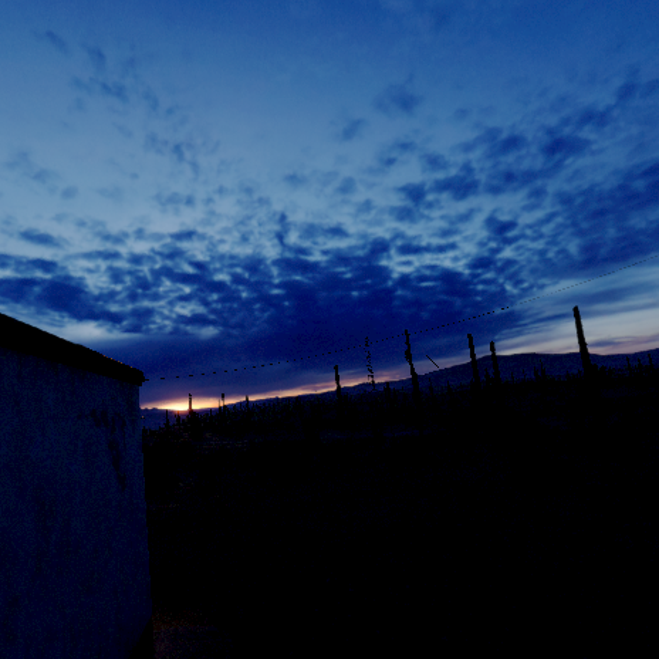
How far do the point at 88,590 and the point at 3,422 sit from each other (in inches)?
104

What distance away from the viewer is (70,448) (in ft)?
16.6

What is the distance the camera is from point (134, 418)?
780cm

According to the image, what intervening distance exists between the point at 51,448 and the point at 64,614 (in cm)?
171

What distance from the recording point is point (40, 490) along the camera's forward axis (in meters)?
4.28

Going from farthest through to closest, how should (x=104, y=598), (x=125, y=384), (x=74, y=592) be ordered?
(x=125, y=384), (x=104, y=598), (x=74, y=592)

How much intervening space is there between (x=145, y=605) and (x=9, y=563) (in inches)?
179

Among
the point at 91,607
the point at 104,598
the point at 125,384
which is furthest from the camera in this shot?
the point at 125,384

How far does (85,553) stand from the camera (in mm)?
5161

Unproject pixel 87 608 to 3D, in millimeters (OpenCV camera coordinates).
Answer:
(-2872, 3247, 5031)

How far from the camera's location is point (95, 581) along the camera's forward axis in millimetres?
5356

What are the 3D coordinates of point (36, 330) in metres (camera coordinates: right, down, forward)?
(-2.95, 0.02, 4.39)

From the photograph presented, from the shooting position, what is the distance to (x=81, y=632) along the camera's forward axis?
482 centimetres

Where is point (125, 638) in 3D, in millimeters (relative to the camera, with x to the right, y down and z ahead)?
(-2981, 4412, 6176)

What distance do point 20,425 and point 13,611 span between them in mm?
1548

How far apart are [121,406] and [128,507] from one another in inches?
62.4

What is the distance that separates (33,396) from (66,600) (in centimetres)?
218

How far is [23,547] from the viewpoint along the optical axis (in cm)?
386

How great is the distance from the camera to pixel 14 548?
3.73 meters

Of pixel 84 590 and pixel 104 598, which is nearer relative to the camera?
pixel 84 590

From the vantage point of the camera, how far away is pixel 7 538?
144 inches

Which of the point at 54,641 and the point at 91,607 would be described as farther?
the point at 91,607

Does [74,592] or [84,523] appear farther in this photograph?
[84,523]
